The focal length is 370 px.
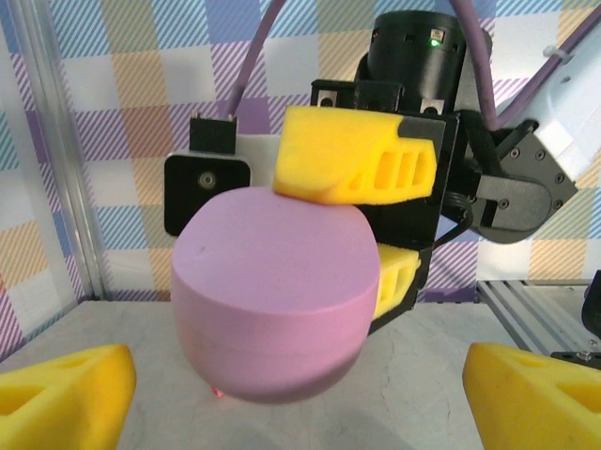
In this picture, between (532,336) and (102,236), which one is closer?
(532,336)

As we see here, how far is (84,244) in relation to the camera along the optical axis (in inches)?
27.83

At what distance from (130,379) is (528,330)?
1.838 ft

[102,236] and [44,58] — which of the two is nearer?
[44,58]

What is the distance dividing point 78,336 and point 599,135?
0.672 metres

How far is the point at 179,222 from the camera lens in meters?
0.177

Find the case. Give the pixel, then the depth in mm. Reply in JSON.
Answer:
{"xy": [273, 292], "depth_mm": 60}

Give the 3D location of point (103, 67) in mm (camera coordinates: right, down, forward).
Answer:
(-329, -273, 628)

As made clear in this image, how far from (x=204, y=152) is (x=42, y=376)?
0.407ft

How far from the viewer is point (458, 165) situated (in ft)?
0.754

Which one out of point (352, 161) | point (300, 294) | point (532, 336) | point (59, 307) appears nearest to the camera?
point (300, 294)

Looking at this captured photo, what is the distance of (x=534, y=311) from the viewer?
1.796 ft

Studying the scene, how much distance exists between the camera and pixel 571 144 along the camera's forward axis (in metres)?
0.232

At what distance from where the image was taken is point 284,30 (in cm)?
58.0

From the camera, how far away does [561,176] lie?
8.99 inches

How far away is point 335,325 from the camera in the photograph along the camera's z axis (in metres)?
0.061

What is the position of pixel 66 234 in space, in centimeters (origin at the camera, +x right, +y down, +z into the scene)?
(-43.3, 1.6, 69.1)

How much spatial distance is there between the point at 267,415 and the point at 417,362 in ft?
0.649
